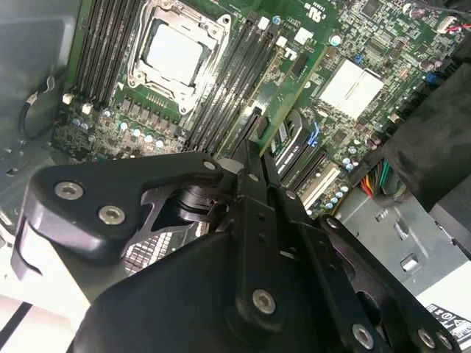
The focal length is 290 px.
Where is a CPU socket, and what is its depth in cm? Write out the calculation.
Location: (180, 45)
Endpoints: (134, 45), (216, 67)
Span in the image = sqrt((216 - 134)**2 + (67 - 45)**2) = 85 px
Actual span ~ 7.7 cm
Distance from the camera = focal length * actual span / span in the image = 290 * 7.7 / 85 = 26.3 cm
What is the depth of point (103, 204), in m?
0.074
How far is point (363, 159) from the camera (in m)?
0.306
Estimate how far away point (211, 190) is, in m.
0.120
